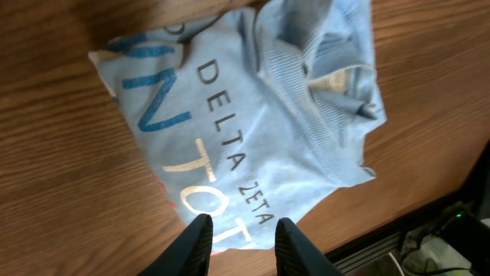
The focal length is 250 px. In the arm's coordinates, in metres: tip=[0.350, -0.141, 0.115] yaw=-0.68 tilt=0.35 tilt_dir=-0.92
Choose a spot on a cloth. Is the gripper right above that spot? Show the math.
Cloth: at (249, 137)
Where the gripper would land: (205, 136)
Offset right in the picture ≈ 0.029 m
Offset up in the picture ≈ -0.005 m
Picture right, in the arm's axes = (cos(yaw), sin(yaw)) = (cos(-0.68), sin(-0.68)) = (0.778, -0.629)
Picture up, in the arm's axes = (-sin(yaw), cos(yaw)) = (0.629, 0.778)
Move = offset right · picture right + offset up · picture up = 0.029 · (0.778, -0.629) + (-0.005) · (0.629, 0.778) = (0.019, -0.022) m
Target = tip + move = (0.350, -0.141) + (0.019, -0.022) = (0.369, -0.163) m
Length of the move = √(0.019² + (-0.022)²) = 0.029 m
Lined up (within 0.02 m)? 0.029 ≥ 0.02, so no
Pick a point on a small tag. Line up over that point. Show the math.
Small tag: at (334, 83)
Where the gripper would land: (205, 136)
Offset right in the picture ≈ 0.100 m
Offset up in the picture ≈ 0.020 m
Picture right, in the arm's axes = (cos(yaw), sin(yaw)) = (cos(-0.68), sin(-0.68)) = (0.778, -0.629)
Picture up, in the arm's axes = (-sin(yaw), cos(yaw)) = (0.629, 0.778)
Move = offset right · picture right + offset up · picture up = 0.100 · (0.778, -0.629) + 0.020 · (0.629, 0.778) = (0.090, -0.047) m
Target = tip + move = (0.350, -0.141) + (0.090, -0.047) = (0.440, -0.188) m
Length of the move = √(0.090² + (-0.047)²) = 0.102 m
Already lined up (within 0.02 m)? 0.102 ≥ 0.02, so no
